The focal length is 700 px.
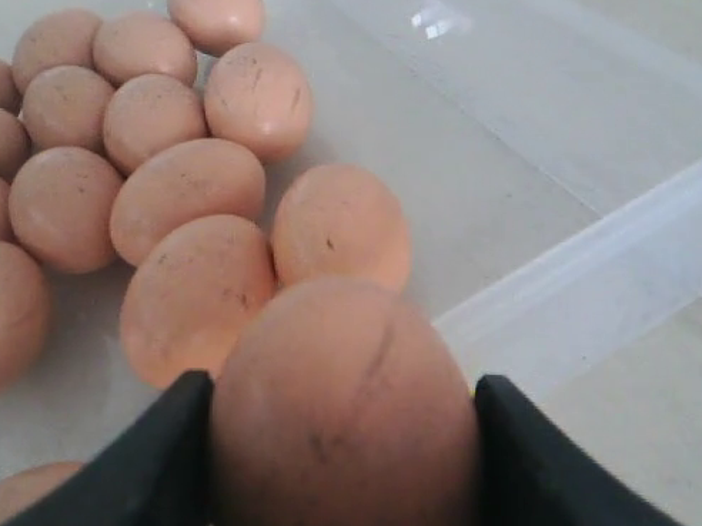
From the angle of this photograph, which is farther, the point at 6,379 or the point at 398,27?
the point at 398,27

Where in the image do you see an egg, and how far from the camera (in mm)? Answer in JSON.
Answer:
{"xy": [340, 486], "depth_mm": 90}

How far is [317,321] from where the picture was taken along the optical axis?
100mm

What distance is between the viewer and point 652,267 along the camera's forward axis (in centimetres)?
17.1

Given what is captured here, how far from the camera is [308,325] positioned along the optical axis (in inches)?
3.91

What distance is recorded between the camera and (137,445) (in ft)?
0.301

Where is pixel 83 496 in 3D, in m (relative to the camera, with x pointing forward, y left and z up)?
(0.080, 0.030, -0.026)

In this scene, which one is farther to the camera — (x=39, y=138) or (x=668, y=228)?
(x=39, y=138)

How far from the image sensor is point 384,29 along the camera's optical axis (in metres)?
0.338

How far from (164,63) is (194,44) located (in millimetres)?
31

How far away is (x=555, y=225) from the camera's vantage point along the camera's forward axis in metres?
0.247

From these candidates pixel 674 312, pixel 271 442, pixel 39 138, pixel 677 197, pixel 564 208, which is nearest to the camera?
pixel 271 442

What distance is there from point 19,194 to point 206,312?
0.346ft

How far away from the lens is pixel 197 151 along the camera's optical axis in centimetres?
24.6

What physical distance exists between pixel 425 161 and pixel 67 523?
0.229 metres

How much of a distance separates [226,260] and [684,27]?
23.3 cm

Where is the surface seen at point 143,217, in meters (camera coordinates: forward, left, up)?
(0.235, 0.069, 0.015)

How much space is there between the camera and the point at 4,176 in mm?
302
